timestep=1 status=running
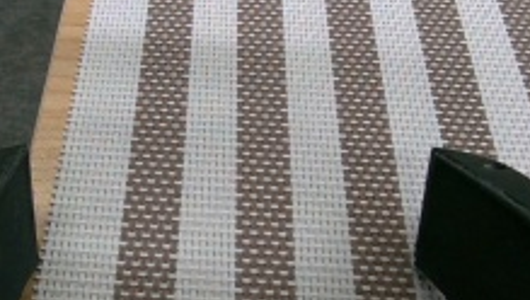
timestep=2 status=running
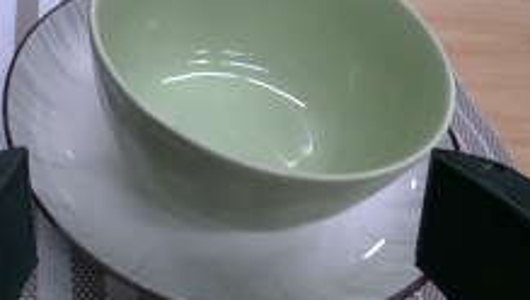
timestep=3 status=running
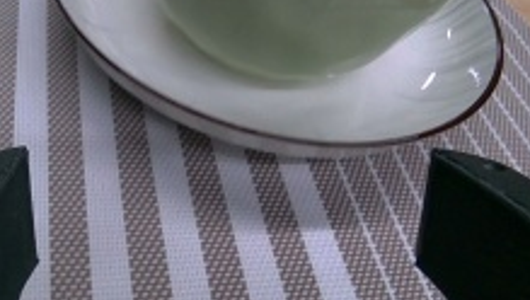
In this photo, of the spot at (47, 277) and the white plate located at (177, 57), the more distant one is the white plate located at (177, 57).
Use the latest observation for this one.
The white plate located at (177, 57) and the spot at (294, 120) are 5.1 cm apart.
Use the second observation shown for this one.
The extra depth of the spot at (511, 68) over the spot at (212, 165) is 20.9 cm.
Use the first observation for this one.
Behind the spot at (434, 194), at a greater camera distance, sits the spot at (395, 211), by 2.1 cm.
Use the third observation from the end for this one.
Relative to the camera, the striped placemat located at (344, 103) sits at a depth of 12.3 cm.
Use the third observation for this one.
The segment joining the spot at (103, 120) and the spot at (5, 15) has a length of 6.6 cm.
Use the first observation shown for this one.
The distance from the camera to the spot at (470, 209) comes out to 8.2 cm.
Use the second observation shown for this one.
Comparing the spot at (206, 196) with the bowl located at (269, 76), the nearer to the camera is the spot at (206, 196).
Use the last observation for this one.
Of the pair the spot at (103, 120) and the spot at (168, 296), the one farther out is the spot at (103, 120).
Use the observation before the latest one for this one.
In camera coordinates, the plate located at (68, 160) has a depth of 18.8 cm.
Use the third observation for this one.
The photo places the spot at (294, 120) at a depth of 19.8 cm.
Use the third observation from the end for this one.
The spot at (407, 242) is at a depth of 10.8 cm.
